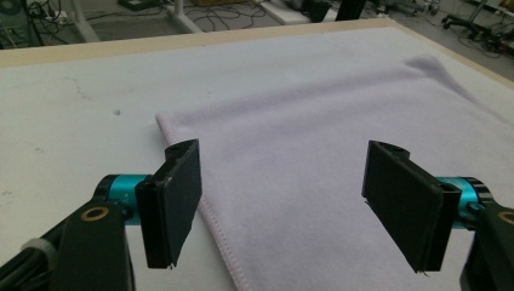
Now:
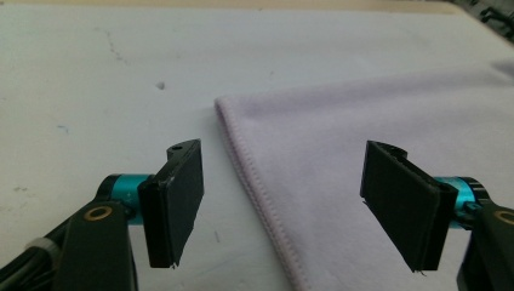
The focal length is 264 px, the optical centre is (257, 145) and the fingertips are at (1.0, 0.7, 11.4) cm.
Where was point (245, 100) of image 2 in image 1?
[180, 112]
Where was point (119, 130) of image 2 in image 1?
[84, 148]
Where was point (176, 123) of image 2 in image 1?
[128, 137]
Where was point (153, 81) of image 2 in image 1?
[111, 110]
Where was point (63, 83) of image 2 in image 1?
[39, 119]
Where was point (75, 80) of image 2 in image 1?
[49, 116]
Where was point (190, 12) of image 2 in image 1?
[143, 56]
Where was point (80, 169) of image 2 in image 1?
[53, 177]
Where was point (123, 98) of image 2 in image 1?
[86, 125]
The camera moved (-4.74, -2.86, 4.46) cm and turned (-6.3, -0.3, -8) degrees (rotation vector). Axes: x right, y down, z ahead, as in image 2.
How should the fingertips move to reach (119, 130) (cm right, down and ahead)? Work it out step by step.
Match in image 1: (84, 148)
Lens distortion: small
Without the rotation = (84, 148) rotated by (6.3, 0.3, 8) degrees = (88, 95)
Parallax in y = 95 - 130 = -35 px
Pixels from centre = 95 - 145 = -50 px
Depth = (focal length · move down - pixels from centre · move ahead) / parallax = (264 · (-2.86) - (-50) · 4.46) / (-35) = (-755.04 - (-223)) / (-35) = -532.04 / (-35) = 15.2 cm
Right of the camera = (x - centre x) · depth / focal length = (119 - 257) · 15.2 / 264 = -7.9 cm
Down from the camera = (y - centre y) · depth / focal length = (130 - 145) · 15.2 / 264 = -0.9 cm
Offset = (right, down, depth) - fingertips = (-7.9, -0.9, 15.2) - (1.0, 0.7, 11.4) = (-8.9, -1.6, 3.8) cm
Between the fingers? no
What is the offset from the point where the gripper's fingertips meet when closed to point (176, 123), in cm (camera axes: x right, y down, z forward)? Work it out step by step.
Match in image 1: (128, 137)
Lens distortion: small
Without the rotation = (128, 137) rotated by (6.3, 0.3, 8) degrees = (132, 90)
Parallax in x = 132 - 176 = -44 px
Pixels from centre = 132 - 257 = -125 px
Depth = (focal length · move right - pixels from centre · move ahead) / parallax = (264 · (-4.74) - (-125) · 4.46) / (-44) = (-1251.36 - (-557.5)) / (-44) = -693.86 / (-44) = 15.8 cm
Right of the camera = (x - centre x) · depth / focal length = (176 - 257) · 15.8 / 264 = -4.8 cm
Down from the camera = (y - centre y) · depth / focal length = (123 - 145) · 15.8 / 264 = -1.3 cm
Offset = (right, down, depth) - fingertips = (-4.8, -1.3, 15.8) - (1.0, 0.7, 11.4) = (-5.8, -2.0, 4.4) cm
Between the fingers? no
